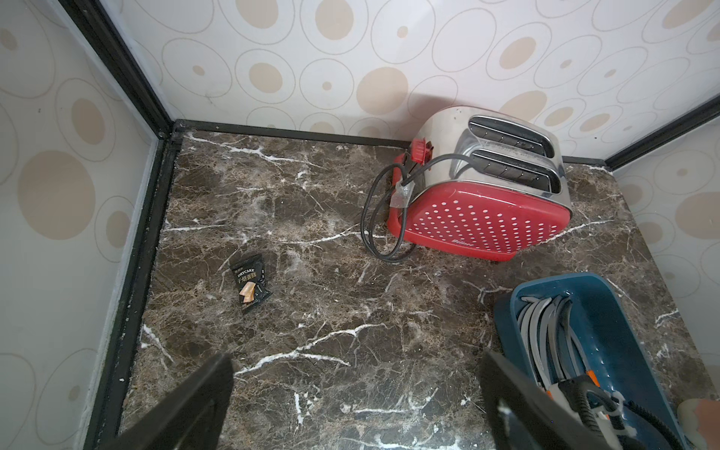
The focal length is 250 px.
| range to the spot at pixel x=285, y=135 | 54.8 centimetres. |
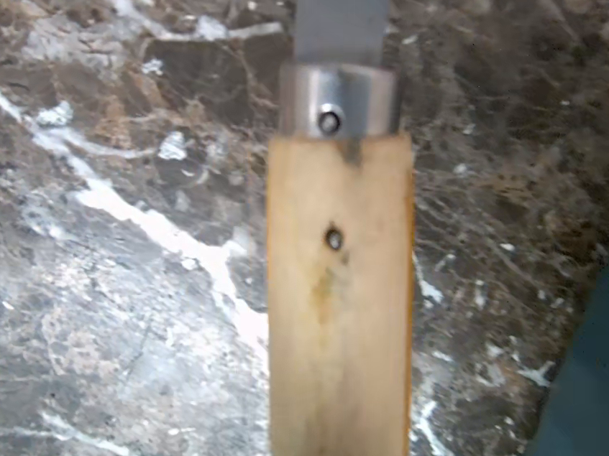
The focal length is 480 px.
| range to the spot at pixel x=191, y=125 | 17.3 centimetres. |
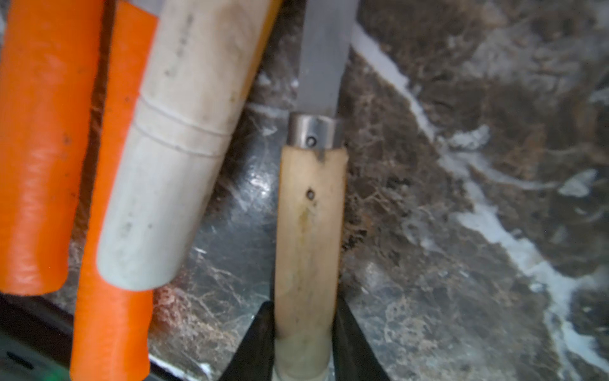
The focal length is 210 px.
| range to the spot at pixel x=83, y=13 | 6.3 centimetres. |
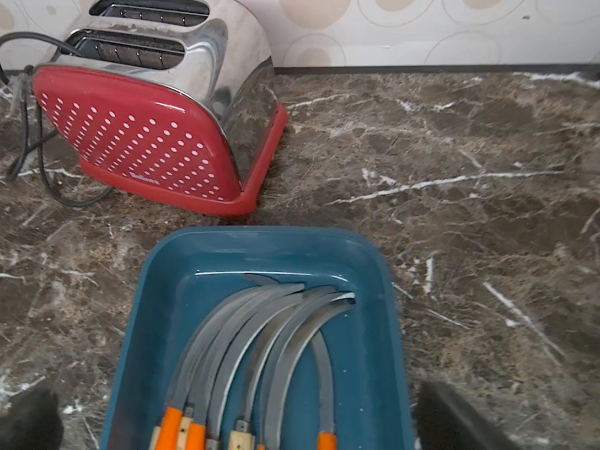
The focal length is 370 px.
| range to the spot at pixel x=22, y=222 | 48.1 centimetres. |
